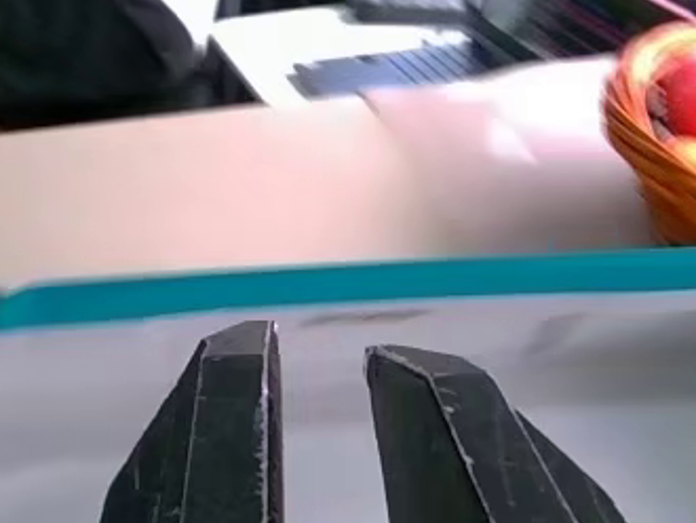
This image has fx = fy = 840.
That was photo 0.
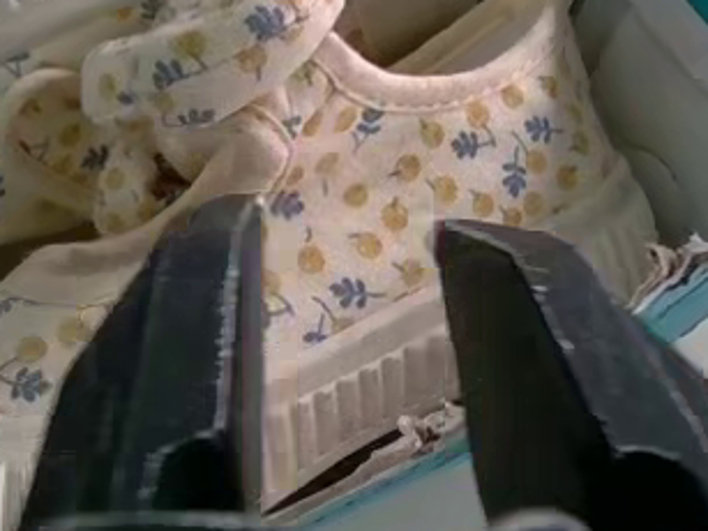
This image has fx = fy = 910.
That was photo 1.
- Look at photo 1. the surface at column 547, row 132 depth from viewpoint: 18.8 centimetres.
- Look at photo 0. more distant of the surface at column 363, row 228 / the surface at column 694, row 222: The surface at column 363, row 228.
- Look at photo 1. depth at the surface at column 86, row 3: 17.4 centimetres.
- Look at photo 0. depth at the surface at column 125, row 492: 6.6 centimetres.
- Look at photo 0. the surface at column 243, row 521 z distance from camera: 6.4 centimetres.
